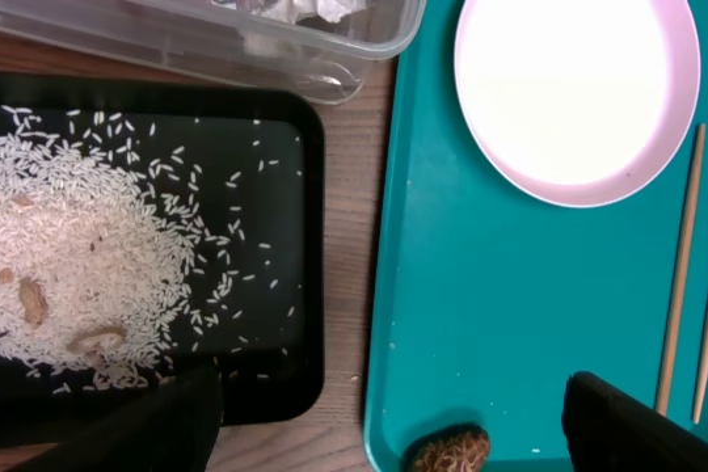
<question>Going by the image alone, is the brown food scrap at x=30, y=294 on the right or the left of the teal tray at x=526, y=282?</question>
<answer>left</answer>
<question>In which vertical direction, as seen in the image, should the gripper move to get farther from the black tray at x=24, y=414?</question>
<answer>up</answer>
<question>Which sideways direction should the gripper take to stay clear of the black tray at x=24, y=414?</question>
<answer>right</answer>
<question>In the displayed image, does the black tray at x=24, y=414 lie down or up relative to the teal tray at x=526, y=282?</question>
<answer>down</answer>
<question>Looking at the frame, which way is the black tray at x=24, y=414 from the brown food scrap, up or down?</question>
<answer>down</answer>
